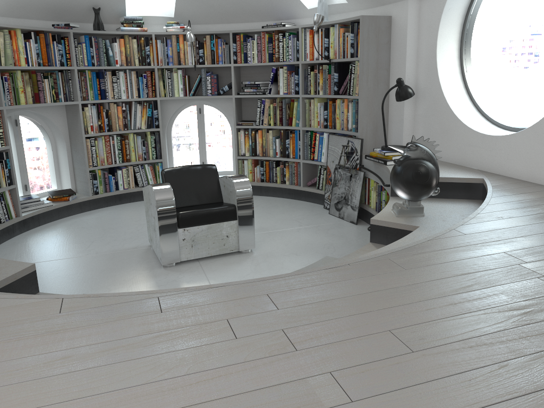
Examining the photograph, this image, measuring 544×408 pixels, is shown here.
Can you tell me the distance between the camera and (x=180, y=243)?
384 cm

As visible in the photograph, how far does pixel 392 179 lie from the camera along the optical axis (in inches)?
128

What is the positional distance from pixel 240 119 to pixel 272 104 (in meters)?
0.55

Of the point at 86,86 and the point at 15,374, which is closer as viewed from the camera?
the point at 15,374

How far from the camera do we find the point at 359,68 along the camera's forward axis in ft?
15.4

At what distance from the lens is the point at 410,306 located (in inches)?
65.4

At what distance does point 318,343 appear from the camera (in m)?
1.45

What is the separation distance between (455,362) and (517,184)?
2.49 m

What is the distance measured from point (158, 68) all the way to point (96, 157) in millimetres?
1332

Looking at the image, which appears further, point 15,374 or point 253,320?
point 253,320

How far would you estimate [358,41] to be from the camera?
470 cm

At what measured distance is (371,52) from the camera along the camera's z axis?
4689 mm

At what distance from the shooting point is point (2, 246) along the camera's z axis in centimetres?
445

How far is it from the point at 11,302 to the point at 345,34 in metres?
4.11

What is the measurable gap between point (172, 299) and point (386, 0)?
398 cm

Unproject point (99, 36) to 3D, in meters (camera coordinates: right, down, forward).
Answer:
(-2.08, -1.84, 5.65)

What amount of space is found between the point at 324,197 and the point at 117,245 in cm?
233

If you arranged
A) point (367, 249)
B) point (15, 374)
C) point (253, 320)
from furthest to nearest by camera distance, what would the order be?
point (367, 249) → point (253, 320) → point (15, 374)

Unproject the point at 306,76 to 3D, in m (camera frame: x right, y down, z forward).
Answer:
(0.40, -1.31, 5.47)

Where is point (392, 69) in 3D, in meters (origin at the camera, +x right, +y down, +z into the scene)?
(1.22, -1.22, 4.76)

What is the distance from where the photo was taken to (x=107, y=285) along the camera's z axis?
3.55m

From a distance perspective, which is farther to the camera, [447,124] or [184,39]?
[184,39]

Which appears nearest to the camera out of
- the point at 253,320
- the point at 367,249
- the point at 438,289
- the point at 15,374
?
the point at 15,374
